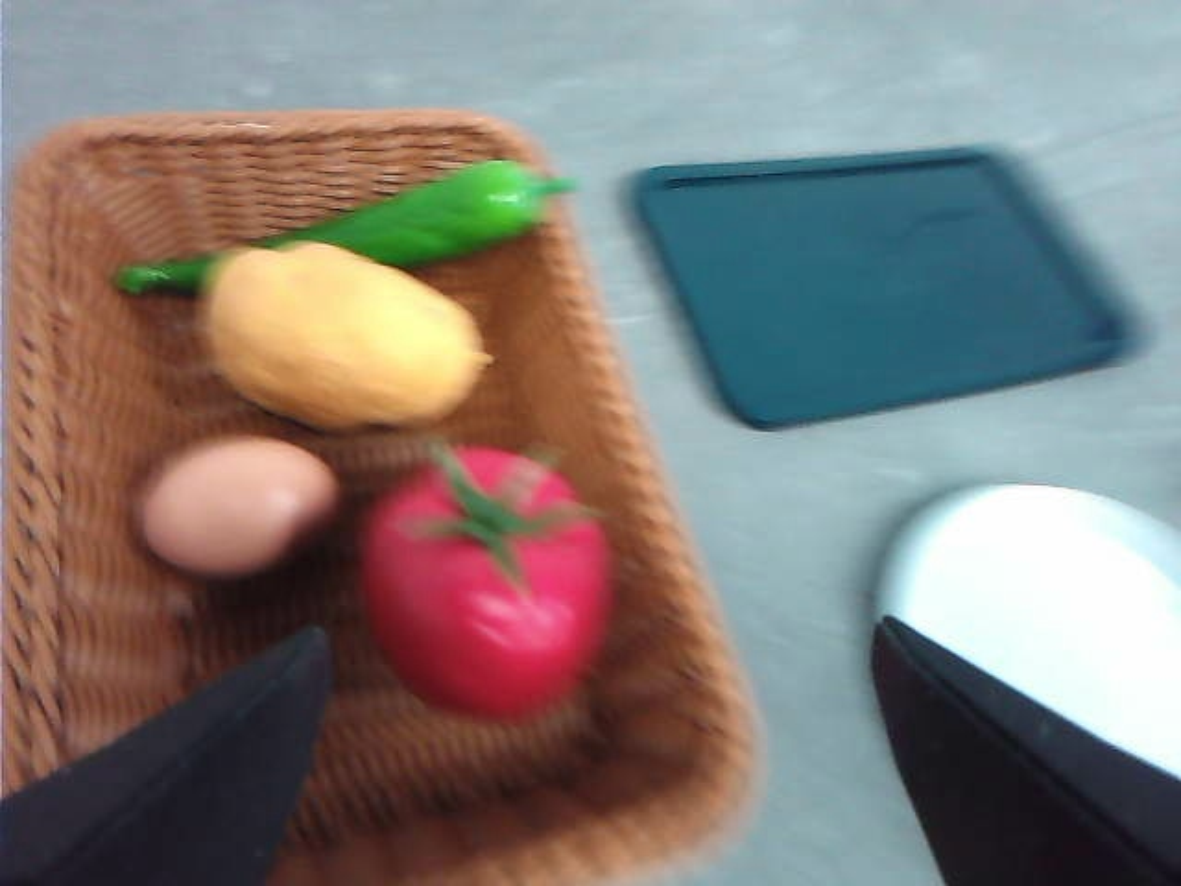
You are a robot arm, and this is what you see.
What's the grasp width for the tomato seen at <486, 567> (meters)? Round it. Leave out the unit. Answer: 0.07
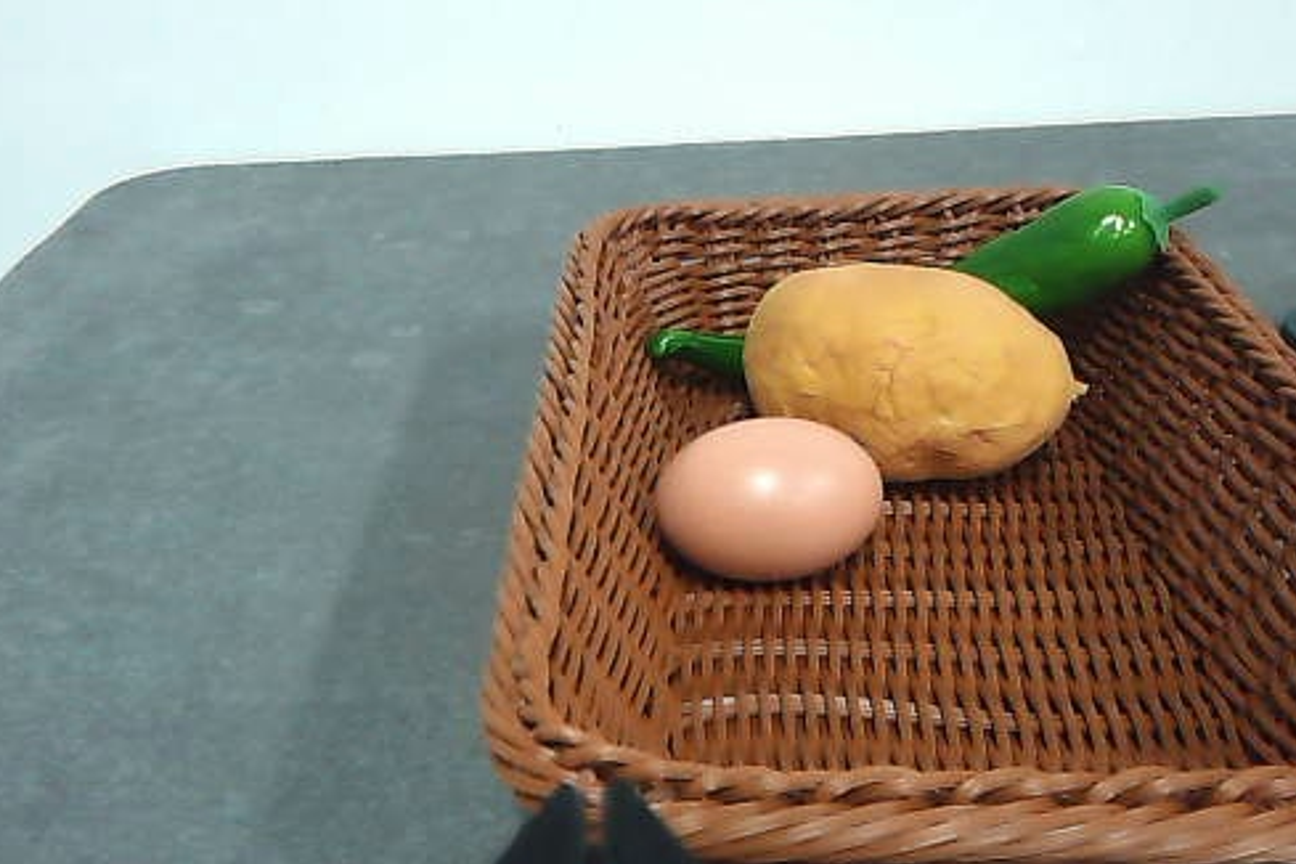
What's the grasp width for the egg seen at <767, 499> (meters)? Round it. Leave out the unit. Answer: 0.04
